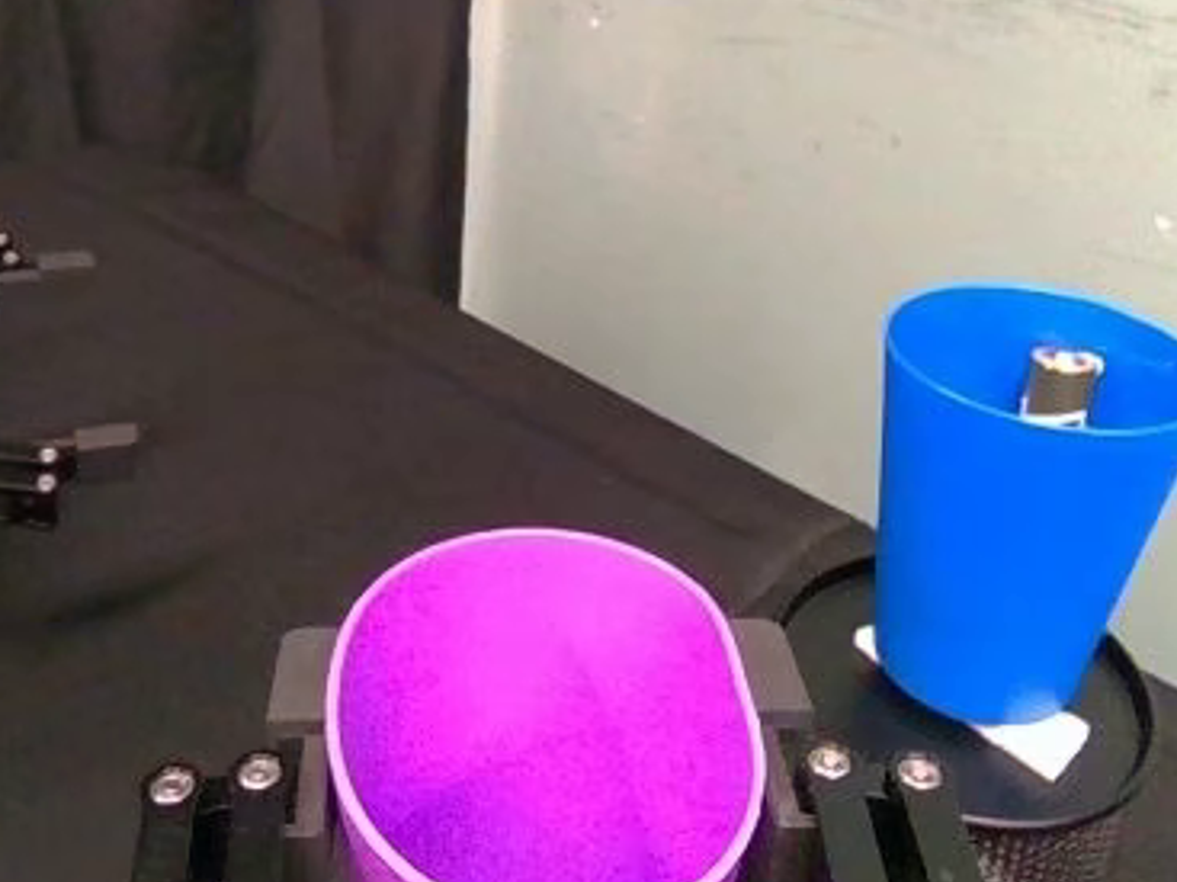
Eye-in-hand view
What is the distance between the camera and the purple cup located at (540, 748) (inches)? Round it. 7in
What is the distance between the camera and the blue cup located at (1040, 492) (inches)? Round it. 9in
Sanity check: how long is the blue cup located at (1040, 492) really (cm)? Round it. 9cm
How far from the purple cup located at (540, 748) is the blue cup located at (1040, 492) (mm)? 125mm
